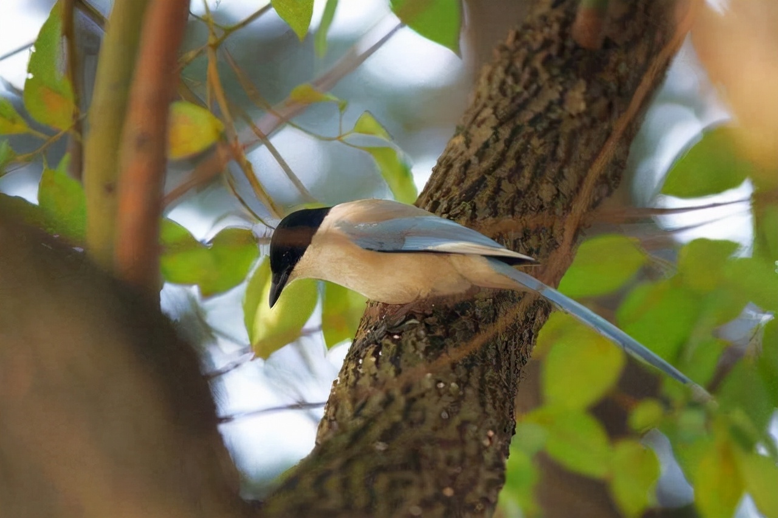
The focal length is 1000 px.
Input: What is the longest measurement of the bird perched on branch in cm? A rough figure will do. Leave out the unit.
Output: 31
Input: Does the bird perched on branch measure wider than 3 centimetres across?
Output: yes
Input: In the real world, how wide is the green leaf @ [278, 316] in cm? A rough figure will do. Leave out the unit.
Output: 4
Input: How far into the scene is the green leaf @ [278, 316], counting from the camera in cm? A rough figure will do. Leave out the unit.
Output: 65
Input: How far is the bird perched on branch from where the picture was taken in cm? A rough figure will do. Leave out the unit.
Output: 67
